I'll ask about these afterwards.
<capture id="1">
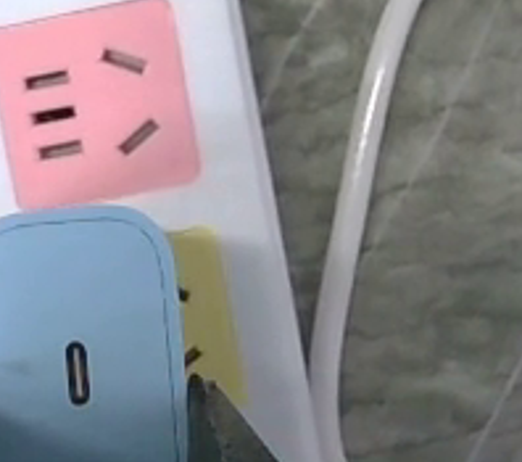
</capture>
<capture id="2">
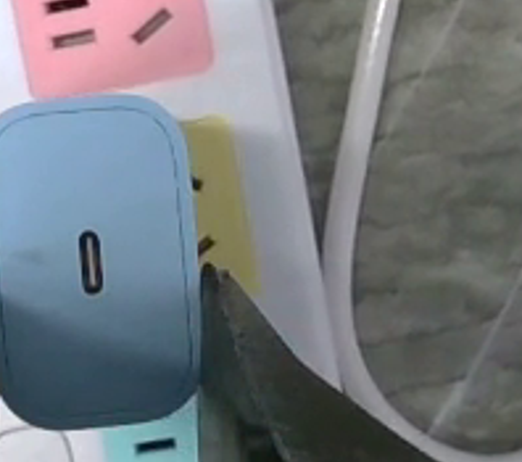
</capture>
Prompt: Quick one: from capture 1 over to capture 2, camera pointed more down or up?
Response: down

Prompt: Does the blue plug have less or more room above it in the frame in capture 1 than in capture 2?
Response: more

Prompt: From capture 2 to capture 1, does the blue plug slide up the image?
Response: no

